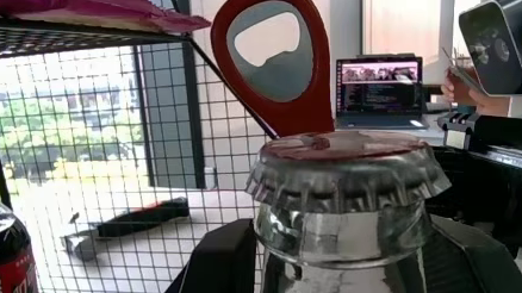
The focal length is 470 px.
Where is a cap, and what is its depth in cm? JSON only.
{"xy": [348, 170], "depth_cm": 7.3}
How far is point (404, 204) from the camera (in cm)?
7.4
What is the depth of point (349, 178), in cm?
7.3
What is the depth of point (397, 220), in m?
0.076
